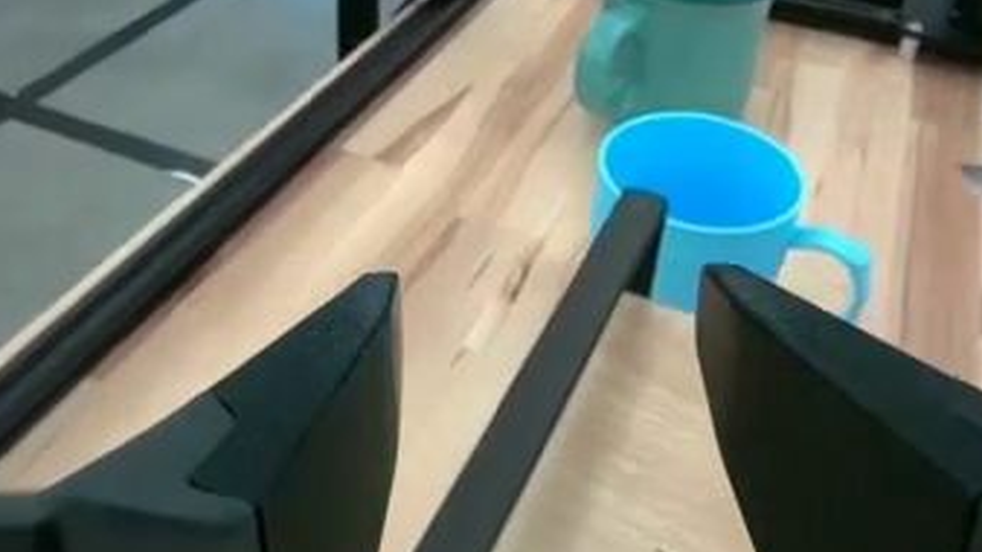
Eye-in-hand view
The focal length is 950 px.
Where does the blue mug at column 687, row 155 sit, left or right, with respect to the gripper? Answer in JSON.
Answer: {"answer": "right"}
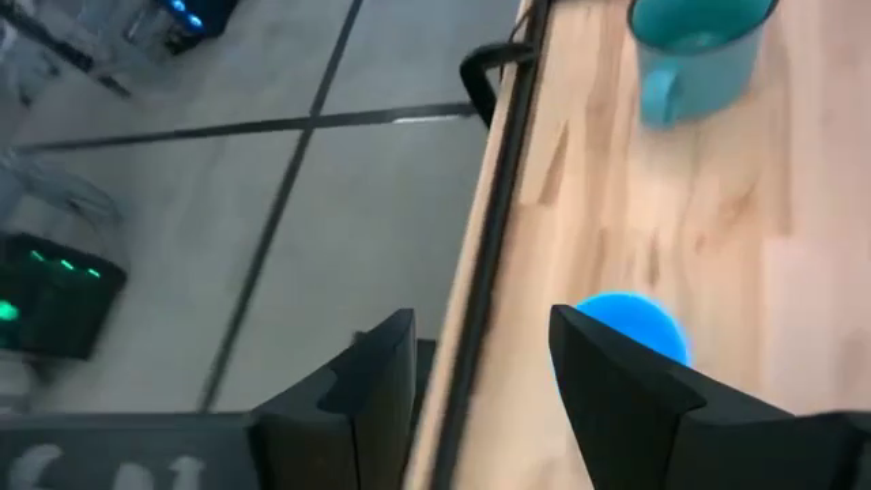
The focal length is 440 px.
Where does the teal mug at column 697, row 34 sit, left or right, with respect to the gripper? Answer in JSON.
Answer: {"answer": "right"}
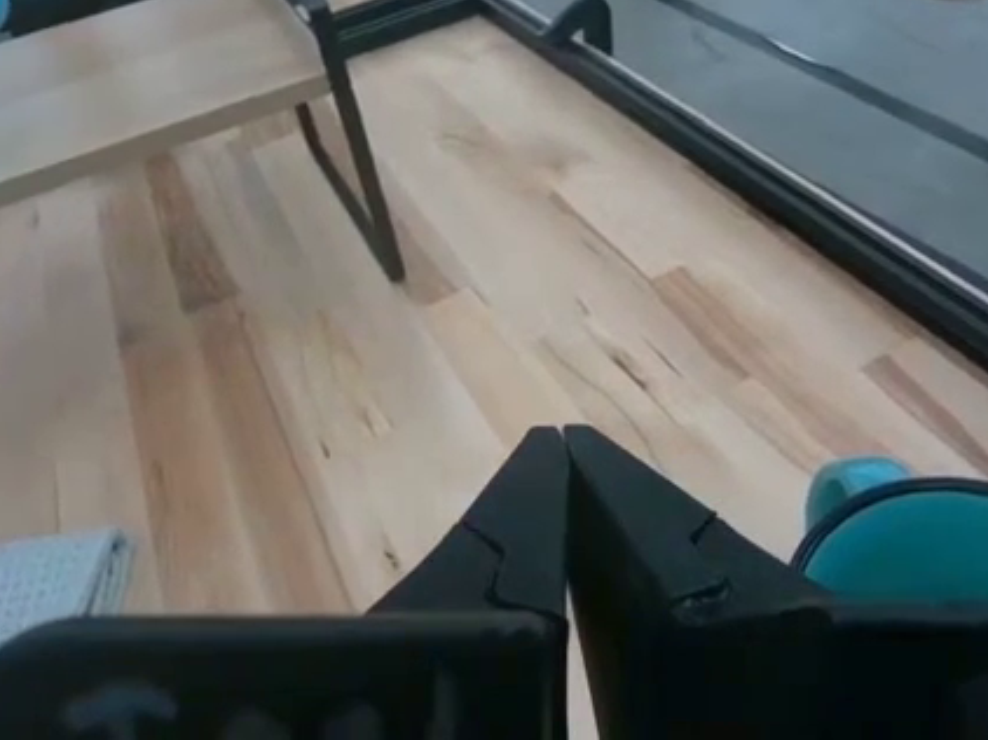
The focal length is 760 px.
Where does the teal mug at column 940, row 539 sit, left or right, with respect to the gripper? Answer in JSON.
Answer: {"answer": "right"}
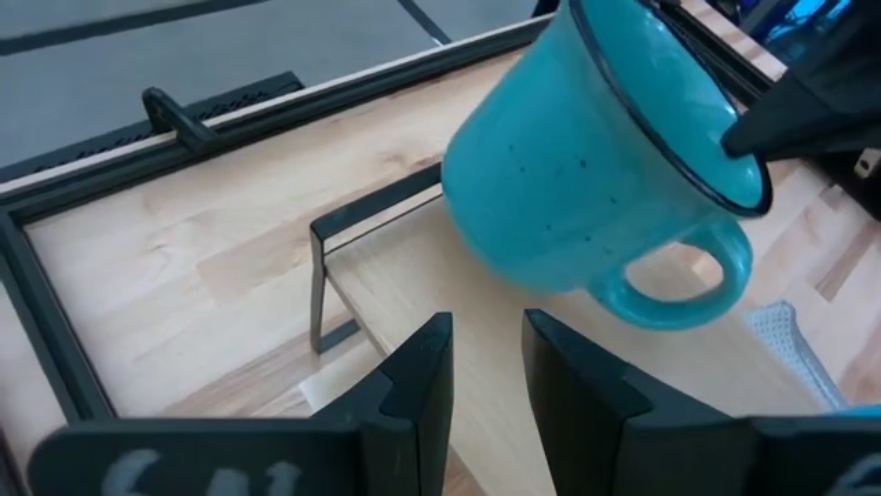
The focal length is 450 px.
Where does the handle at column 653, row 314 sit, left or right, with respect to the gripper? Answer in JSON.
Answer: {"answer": "right"}
